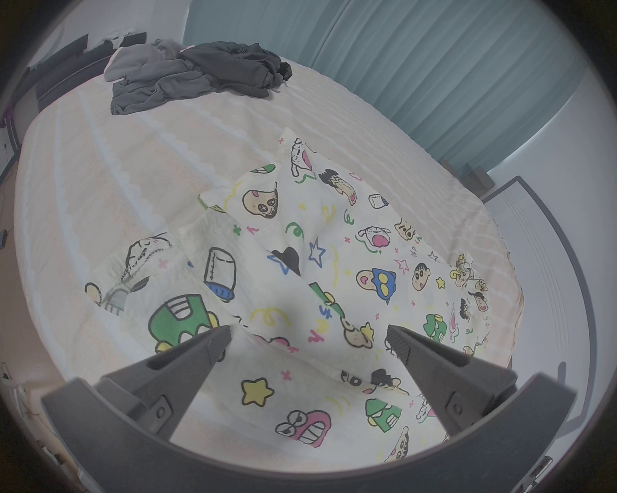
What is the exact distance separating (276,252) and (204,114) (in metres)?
0.265

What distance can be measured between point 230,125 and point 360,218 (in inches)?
9.33

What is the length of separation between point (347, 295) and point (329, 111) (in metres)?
0.498

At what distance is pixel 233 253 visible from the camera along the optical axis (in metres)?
0.112

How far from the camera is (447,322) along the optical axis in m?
0.197

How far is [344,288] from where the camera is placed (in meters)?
0.161

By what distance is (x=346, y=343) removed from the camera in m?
0.127

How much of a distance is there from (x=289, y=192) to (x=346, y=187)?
0.282 ft

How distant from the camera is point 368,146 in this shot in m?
0.369

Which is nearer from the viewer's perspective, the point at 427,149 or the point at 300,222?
the point at 300,222

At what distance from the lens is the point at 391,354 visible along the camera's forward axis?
5.53 inches

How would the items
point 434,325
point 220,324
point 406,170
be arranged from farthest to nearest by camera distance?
point 406,170 → point 434,325 → point 220,324

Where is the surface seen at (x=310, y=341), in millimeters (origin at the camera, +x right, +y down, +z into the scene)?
(2, 71, 116)

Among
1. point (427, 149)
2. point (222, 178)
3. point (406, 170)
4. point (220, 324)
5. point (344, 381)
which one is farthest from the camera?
point (427, 149)

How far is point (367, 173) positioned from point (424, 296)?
0.761 ft

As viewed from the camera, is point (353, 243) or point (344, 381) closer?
point (344, 381)

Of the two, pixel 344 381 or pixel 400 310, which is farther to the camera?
pixel 400 310

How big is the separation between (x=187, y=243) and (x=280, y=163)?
0.143 metres

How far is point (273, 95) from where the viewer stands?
1.027ft

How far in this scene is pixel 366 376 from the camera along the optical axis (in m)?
0.117

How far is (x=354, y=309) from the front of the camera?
0.152 meters

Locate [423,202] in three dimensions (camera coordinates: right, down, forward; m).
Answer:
(0.292, -0.113, 0.362)

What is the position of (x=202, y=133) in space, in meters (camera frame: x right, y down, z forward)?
(-0.143, -0.154, 0.176)
